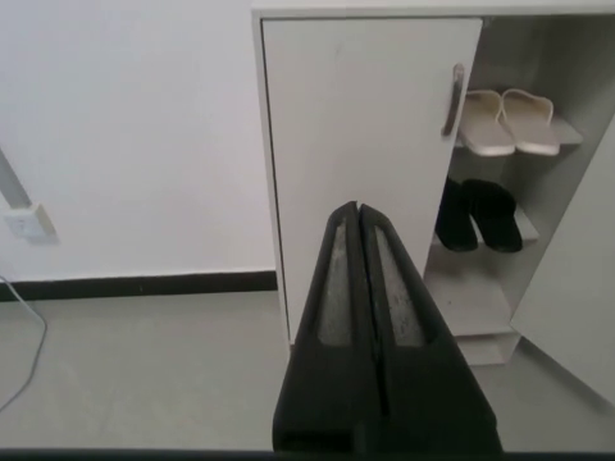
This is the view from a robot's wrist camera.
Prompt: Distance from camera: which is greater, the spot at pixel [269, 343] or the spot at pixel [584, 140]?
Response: The spot at pixel [269, 343] is further away.

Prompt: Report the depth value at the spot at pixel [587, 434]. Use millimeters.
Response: Its depth is about 791 millimetres.

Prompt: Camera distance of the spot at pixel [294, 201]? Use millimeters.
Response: Maybe 559 millimetres.

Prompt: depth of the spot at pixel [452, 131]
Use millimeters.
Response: Maybe 504 millimetres.

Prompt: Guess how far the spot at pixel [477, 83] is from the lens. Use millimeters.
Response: About 735 millimetres.

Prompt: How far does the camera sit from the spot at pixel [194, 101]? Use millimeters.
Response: Roughly 738 millimetres from the viewpoint.

